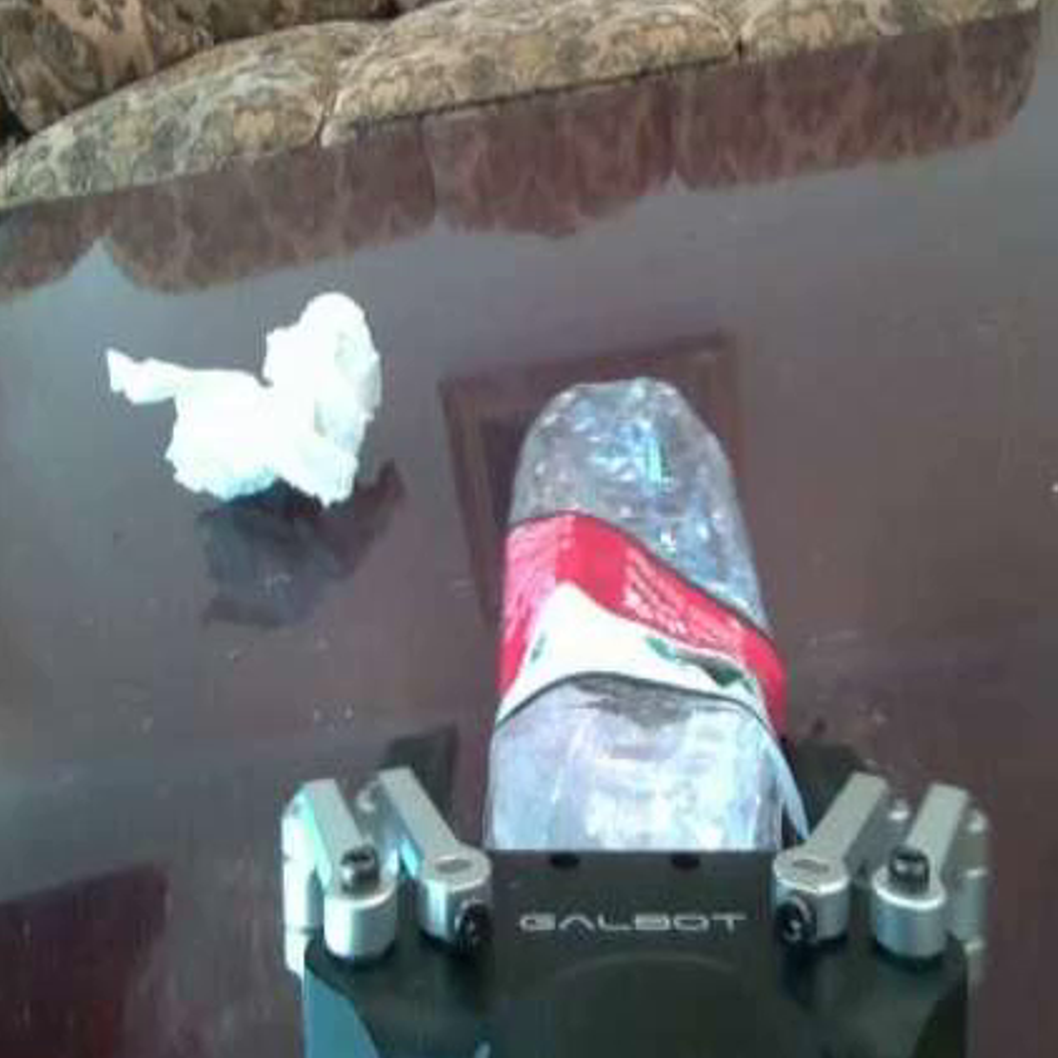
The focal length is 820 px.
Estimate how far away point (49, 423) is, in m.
0.443
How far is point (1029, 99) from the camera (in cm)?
57.4
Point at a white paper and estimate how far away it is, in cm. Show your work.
Position in the image: (295, 425)
Edges: (171, 439), (380, 385)
Size in pixels = sqrt((380 - 171)**2 + (439 - 385)**2) = 216 px
Actual size ~ 8.6 cm
Depth = focal length * actual size / size in pixels = 820 * 8.6 / 216 = 32.6 cm
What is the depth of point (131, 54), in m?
1.356
